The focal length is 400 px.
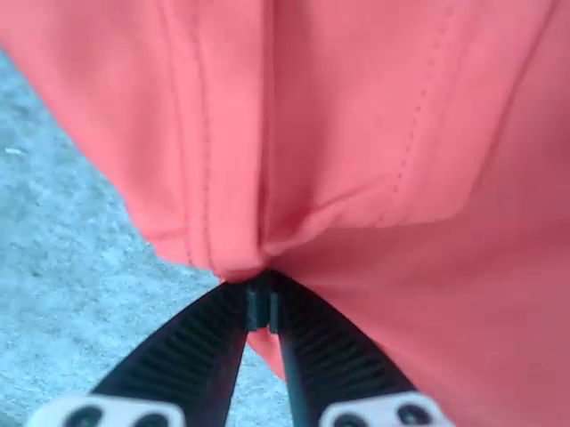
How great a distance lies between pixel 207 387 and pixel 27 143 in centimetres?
7.9

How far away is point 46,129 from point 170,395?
73 mm

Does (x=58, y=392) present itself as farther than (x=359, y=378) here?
Yes

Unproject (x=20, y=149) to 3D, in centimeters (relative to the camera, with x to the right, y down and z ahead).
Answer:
(-7.3, -1.7, 10.8)

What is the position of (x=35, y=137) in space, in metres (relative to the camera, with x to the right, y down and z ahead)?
(-0.067, -0.020, 0.105)

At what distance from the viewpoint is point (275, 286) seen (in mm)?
119

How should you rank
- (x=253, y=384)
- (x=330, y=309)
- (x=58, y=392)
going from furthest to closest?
(x=58, y=392) > (x=253, y=384) > (x=330, y=309)

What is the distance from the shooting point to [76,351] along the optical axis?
16.5 centimetres

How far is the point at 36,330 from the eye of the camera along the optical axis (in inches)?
6.29

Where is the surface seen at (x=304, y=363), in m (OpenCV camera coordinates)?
(0.002, 0.034, 0.091)

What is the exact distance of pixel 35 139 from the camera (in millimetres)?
105

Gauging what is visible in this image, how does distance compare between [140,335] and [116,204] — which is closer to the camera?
[116,204]

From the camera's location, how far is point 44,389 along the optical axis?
189mm

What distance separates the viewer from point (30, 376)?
0.183 metres

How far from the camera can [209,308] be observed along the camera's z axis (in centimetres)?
10.7

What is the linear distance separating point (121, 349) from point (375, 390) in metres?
0.117

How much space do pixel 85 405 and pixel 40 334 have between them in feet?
0.366

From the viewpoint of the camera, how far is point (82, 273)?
136 mm

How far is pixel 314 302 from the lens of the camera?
11.1 centimetres

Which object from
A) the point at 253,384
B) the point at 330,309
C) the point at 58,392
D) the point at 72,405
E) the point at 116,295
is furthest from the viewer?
the point at 58,392

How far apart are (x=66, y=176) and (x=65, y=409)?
2.55 inches

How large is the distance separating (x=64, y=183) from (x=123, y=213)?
18 millimetres

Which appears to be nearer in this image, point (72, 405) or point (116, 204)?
point (72, 405)
